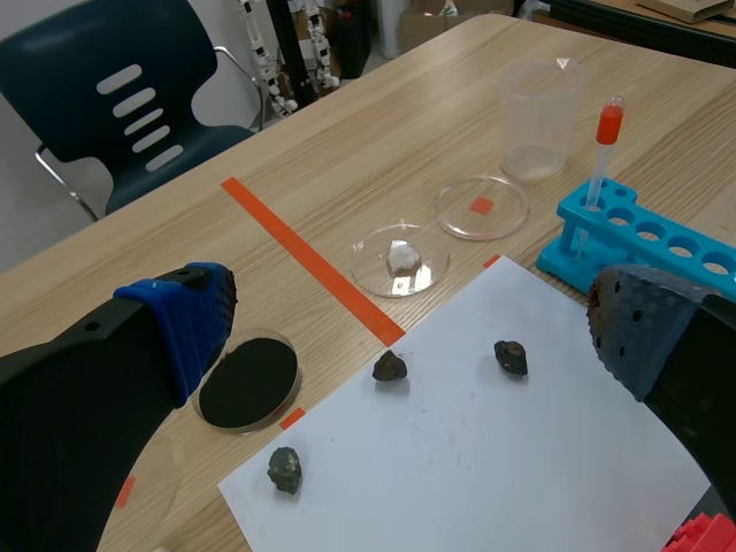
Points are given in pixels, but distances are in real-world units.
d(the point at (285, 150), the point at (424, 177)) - 19.3 centimeters
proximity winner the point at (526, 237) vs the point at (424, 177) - The point at (526, 237)
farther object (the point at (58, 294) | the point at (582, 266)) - The point at (58, 294)
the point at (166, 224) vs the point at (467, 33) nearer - The point at (166, 224)
